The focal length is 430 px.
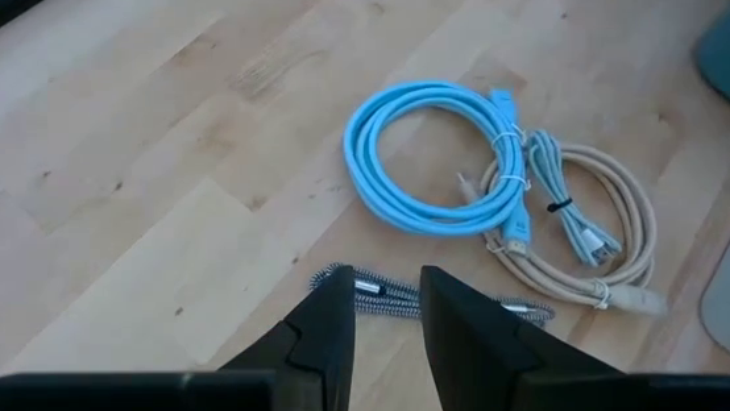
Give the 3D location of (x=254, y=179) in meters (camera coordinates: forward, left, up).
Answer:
(0.316, 0.083, 0.019)

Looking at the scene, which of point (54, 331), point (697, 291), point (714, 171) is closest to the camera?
point (54, 331)

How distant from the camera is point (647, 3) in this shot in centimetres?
44.5

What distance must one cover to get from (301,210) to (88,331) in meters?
0.160

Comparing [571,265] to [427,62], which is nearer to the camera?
[571,265]

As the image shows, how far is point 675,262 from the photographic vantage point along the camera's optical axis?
35.2 cm

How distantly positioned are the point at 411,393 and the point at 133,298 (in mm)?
196

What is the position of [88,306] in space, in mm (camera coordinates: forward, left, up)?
(270, 181, -66)

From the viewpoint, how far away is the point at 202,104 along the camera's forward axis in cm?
32.8

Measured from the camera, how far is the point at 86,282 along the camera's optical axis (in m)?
0.274

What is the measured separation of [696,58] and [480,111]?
0.846ft

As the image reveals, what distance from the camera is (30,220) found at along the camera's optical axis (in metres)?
0.280

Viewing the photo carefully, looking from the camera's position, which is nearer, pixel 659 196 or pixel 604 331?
pixel 604 331

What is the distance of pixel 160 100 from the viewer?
1.060ft

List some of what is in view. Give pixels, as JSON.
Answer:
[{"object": "braided cable", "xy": [369, 301]}]

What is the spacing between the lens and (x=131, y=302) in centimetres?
27.5

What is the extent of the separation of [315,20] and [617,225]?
306 mm

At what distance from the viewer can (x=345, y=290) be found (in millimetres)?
90
